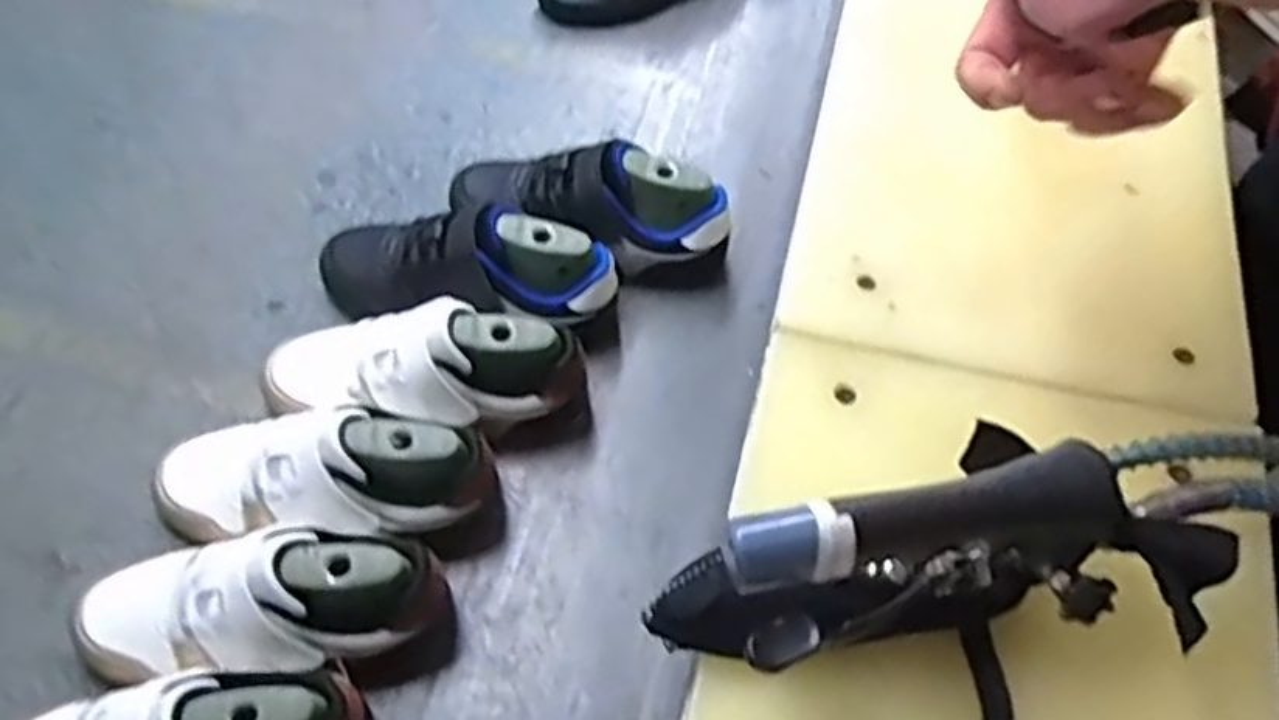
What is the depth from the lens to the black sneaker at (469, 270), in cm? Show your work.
Edge pixels: (321, 250), (618, 287)
True size parallel to the image plane ≈ 18.3 cm
Apparent size = √((618 - 321)² + (287 - 250)²) = 299 px
Focal length ≈ 1000 px
Depth = focal length · true size / apparent size = 1000 · 18.3 / 299 = 61.2 cm
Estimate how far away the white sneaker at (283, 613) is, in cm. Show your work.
Edge pixels: (74, 616), (446, 586)
True size parallel to the image plane ≈ 18.7 cm
Apparent size = √((446 - 74)² + (616 - 586)²) = 373 px
Depth = focal length · true size / apparent size = 1000 · 18.7 / 373 = 50.1 cm
